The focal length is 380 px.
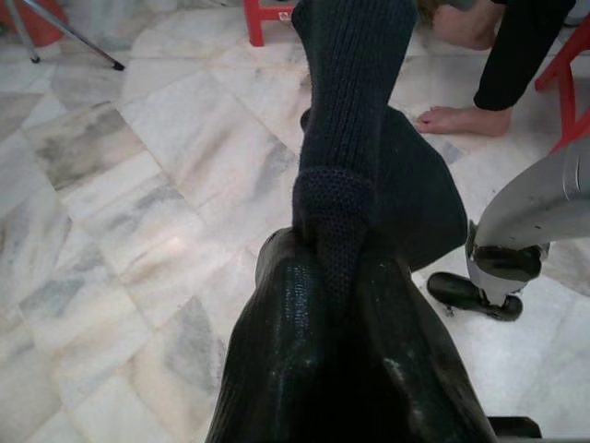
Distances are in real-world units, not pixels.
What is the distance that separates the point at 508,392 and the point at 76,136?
1.40 m

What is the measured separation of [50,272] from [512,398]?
117.9cm

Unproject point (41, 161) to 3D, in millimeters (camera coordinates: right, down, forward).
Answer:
(-848, -194, 1221)

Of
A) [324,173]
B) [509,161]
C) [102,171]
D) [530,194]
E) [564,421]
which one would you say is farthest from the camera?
[102,171]

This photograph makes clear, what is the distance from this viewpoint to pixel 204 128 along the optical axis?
113.9 centimetres

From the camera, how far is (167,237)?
101.3 centimetres

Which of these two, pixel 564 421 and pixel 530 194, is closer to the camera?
pixel 530 194

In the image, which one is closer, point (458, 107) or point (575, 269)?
point (575, 269)

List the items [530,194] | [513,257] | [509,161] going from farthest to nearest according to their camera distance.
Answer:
[509,161] > [513,257] > [530,194]

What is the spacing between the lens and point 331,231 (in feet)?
0.23

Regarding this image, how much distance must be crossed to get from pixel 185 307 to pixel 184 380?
0.550 ft

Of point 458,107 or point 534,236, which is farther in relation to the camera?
point 458,107

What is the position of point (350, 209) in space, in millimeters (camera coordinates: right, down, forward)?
(10, -2, 69)

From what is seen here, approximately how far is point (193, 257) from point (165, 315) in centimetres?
15.8

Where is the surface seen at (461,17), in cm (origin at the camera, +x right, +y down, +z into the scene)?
(39.6, -49.6, 91.1)

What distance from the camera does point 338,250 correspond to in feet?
0.22

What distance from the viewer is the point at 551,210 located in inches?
14.24

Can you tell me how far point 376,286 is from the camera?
0.06 meters

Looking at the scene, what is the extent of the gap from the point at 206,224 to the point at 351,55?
96.5 centimetres

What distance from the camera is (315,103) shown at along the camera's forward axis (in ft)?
0.26

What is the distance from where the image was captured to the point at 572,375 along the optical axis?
734 millimetres

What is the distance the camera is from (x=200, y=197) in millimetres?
1042

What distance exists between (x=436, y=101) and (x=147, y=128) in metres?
0.88
